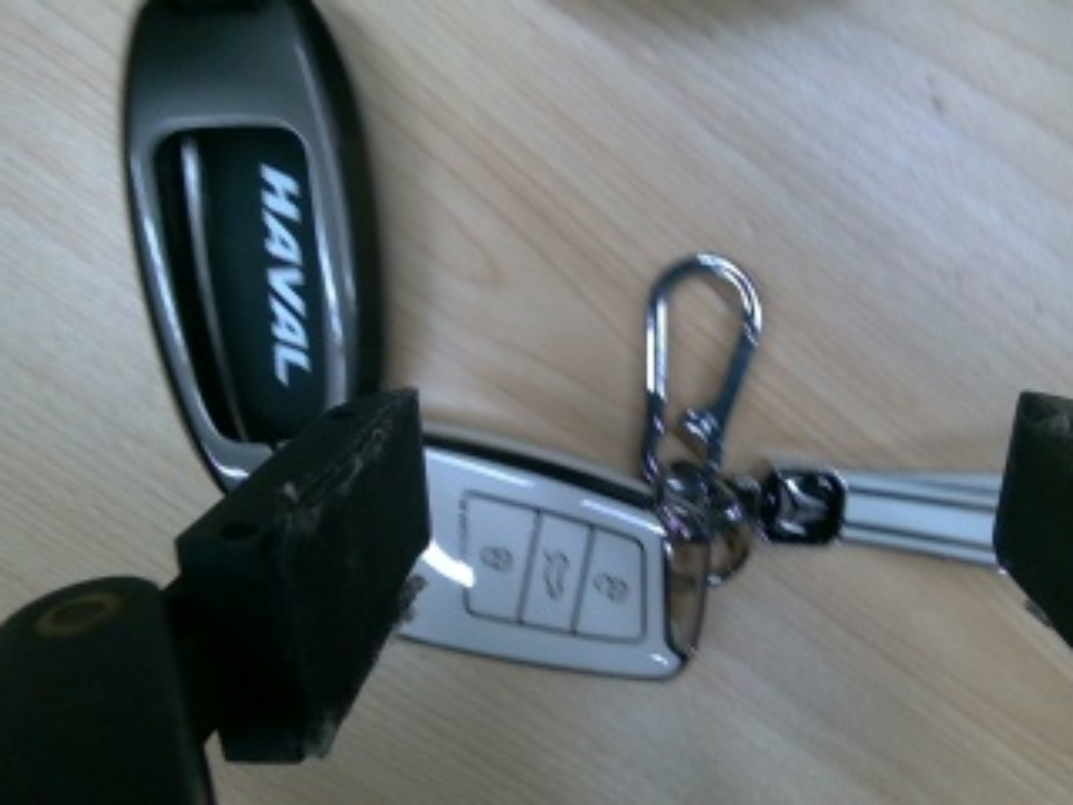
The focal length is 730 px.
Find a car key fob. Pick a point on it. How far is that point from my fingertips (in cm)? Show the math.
Where the fingertips would meet: pixel (707, 444), depth ~ 11.2 cm
Car key fob: pixel (249, 169), depth ~ 12.1 cm
Forward = object depth - fingertip depth = 12.1 - 11.2 = 0.9 cm
Right of the fingertips ~ -7.6 cm
Down from the fingertips ~ -4.6 cm
Distance = sqrt(forward**2 + right**2 + down**2) = sqrt(0.9**2 + (-7.6)**2 + (-4.6)**2) = 8.9 cm
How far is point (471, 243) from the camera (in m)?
0.139
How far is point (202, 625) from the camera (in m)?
0.064
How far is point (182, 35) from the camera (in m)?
0.116
